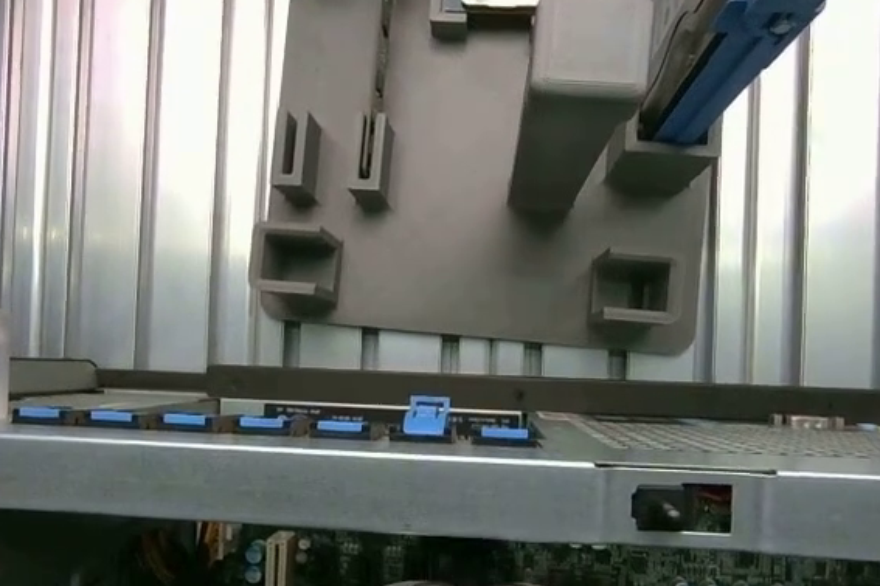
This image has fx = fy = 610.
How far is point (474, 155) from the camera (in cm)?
29.9
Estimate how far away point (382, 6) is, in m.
0.286
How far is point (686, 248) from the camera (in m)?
0.289
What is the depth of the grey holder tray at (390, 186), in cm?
28.8
